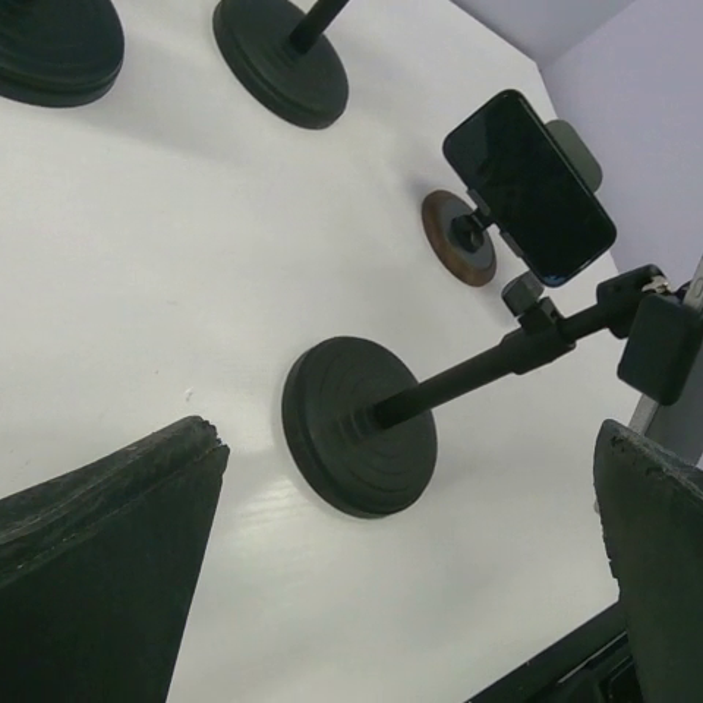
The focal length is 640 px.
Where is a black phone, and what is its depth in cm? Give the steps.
Position in the image: (533, 196)
Edge pixels: (475, 114), (585, 266)
Apparent size = sqrt((585 - 475)^2 + (266 - 114)^2) = 188 px
Real size: about 14.8 cm
Distance = focal length * real size / apparent size = 640 * 14.8 / 188 = 50.4 cm
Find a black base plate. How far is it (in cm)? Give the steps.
Position in the image: (366, 465)
Edge pixels: (321, 344), (396, 511)
Apparent size = sqrt((396 - 321)^2 + (511 - 344)^2) = 183 px
Real size: about 10.9 cm
Distance = focal length * real size / apparent size = 640 * 10.9 / 183 = 38.1 cm
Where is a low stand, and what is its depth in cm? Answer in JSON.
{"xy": [34, 50], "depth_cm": 30.9}
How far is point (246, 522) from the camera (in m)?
0.314
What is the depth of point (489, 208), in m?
0.500
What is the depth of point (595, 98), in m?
0.916
